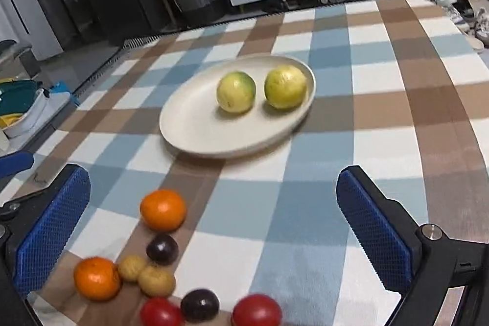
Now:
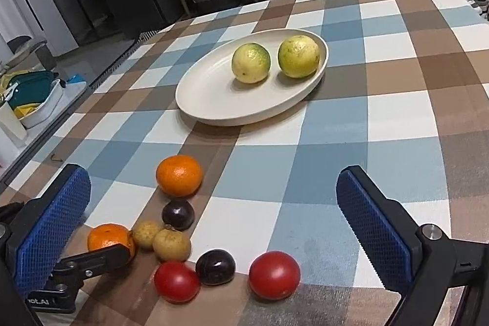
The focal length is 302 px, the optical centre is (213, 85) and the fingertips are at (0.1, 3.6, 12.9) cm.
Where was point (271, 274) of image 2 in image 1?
[254, 315]
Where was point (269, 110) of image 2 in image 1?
[254, 145]
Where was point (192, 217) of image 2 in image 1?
[176, 252]
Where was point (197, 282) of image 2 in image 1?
[182, 318]
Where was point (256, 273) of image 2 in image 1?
[239, 314]
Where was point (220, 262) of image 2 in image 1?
[204, 301]
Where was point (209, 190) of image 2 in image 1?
[192, 225]
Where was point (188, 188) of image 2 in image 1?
[172, 222]
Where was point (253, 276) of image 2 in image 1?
[236, 316]
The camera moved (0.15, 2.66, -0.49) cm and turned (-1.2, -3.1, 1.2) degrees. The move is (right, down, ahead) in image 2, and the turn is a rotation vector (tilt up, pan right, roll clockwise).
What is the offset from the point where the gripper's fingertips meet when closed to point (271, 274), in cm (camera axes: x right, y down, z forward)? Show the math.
In image 1: (254, 315)
Lens distortion: too large to triangulate
Depth: about 14.8 cm
Right of the camera: about 3.4 cm
Down from the camera: about 11.0 cm
Offset = (right, down, depth) - fingertips = (3.4, 11.0, 14.8) - (0.1, 3.6, 12.9) = (3.3, 7.4, 1.9) cm
If I closed now, would that point be between the fingertips? no
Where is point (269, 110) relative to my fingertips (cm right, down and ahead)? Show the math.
In image 1: (254, 145)
Lens distortion: small
With the camera's turn undone = (254, 145) rotated by (1.2, 3.1, -1.2) degrees = (272, 138)
Shift in y = 138 - 110 = 28 px
Pixels from centre = 138 - 85 = 53 px
Depth = (focal length * move down - pixels from centre * move ahead) / shift = (302 * 2.66 - 53 * (-0.49)) / 28 = (803.32 - (-25.97)) / 28 = 829.29 / 28 = 29.6 cm
Right of the camera = (x - centre x) * depth / focal length = (269 - 213) * 29.6 / 302 = 5.5 cm
Down from the camera = (y - centre y) * depth / focal length = (110 - 85) * 29.6 / 302 = 2.5 cm
Offset = (right, down, depth) - fingertips = (5.5, 2.5, 29.6) - (0.1, 3.6, 12.9) = (5.4, -1.1, 16.7) cm
If I closed now, would that point be between the fingertips? no
